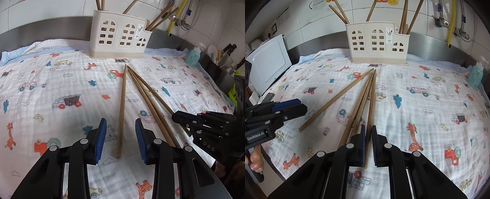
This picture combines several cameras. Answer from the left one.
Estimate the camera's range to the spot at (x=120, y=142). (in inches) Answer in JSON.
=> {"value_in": 5.7}
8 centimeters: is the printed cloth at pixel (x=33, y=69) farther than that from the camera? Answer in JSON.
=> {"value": true}
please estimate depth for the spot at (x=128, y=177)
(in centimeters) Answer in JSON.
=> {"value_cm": 11.2}
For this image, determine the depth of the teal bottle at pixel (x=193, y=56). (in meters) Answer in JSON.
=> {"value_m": 0.450}
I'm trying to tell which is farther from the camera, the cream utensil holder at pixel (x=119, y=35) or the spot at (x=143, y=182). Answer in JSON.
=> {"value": "cream utensil holder at pixel (x=119, y=35)"}
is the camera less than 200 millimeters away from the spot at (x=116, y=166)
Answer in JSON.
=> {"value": true}
